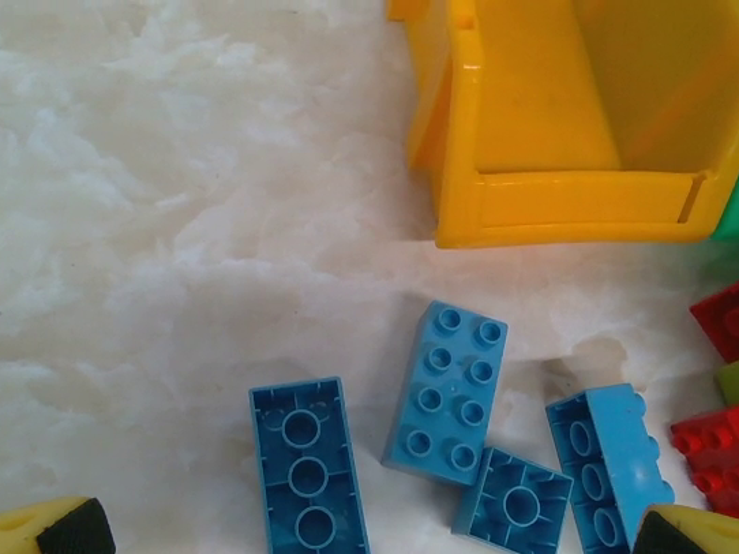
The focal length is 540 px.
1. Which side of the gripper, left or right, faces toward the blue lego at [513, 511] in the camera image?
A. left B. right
B
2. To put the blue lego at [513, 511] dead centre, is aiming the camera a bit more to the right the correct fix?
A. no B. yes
B
